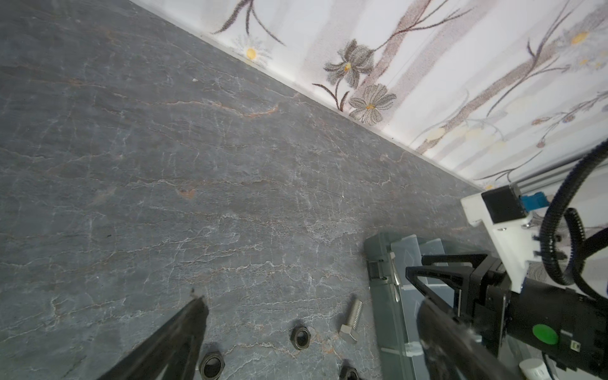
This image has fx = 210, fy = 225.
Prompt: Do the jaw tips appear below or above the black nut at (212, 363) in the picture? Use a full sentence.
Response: In the picture, the jaw tips are above the black nut at (212, 363).

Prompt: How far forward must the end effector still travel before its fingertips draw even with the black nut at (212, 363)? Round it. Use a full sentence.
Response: Looking down the gripper's axis, the fingertips are behind the black nut at (212, 363) by 5 cm.

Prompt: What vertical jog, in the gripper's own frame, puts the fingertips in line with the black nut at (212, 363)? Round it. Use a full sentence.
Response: According to the wrist camera, the black nut at (212, 363) sits relative to the claw's center line at 15 cm down.

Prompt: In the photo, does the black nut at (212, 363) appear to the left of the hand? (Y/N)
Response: Y

